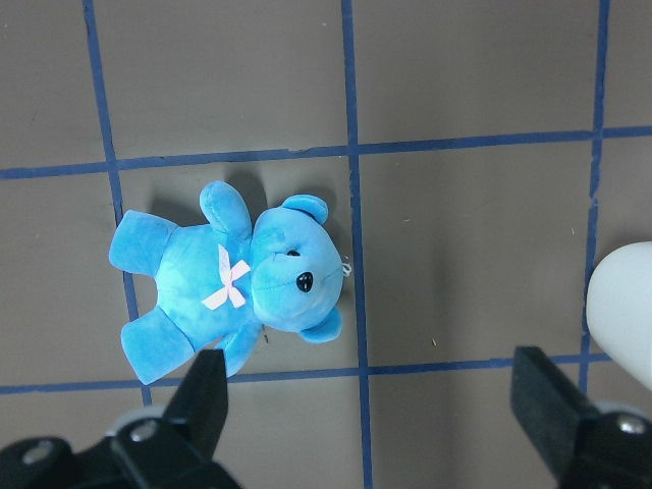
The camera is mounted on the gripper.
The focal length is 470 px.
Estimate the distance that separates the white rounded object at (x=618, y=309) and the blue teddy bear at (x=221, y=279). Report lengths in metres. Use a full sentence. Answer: In the real scene, the white rounded object at (x=618, y=309) and the blue teddy bear at (x=221, y=279) are separated by 0.358 meters, point to point.
